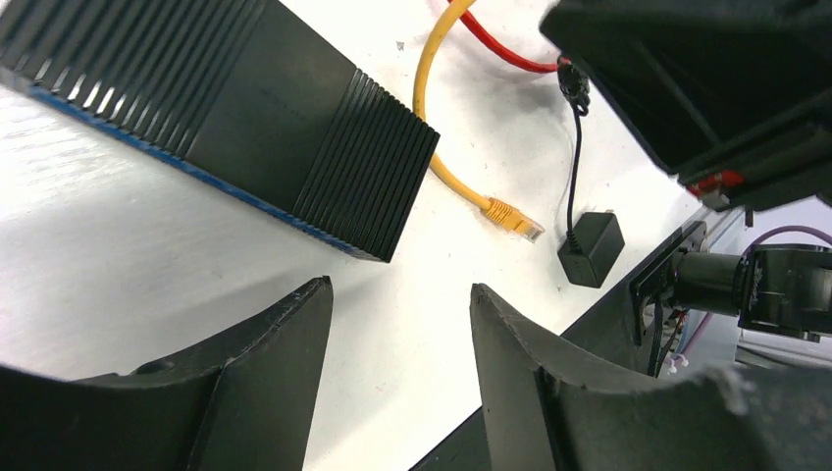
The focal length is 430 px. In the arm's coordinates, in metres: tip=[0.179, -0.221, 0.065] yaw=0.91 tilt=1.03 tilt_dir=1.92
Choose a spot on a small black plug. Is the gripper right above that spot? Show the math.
Small black plug: at (591, 250)
Spot straight below the gripper: (319, 270)
Error right in the picture ≈ 0.211 m
Error up in the picture ≈ -0.002 m
Picture right, in the arm's axes = (cos(yaw), sin(yaw)) = (cos(0.91), sin(0.91)) = (0.614, 0.790)
Picture up, in the arm's axes = (-sin(yaw), cos(yaw)) = (-0.790, 0.614)
Move = error right × picture right + error up × picture up = 0.211 × (0.614, 0.790) + (-0.002) × (-0.790, 0.614) = (0.131, 0.165) m
Target = tip + move = (0.179, -0.221) + (0.131, 0.165) = (0.310, -0.056) m
Length of the move = √(0.131² + 0.165²) = 0.211 m
Lined up (within 0.02 m)? 0.211 ≥ 0.02, so no
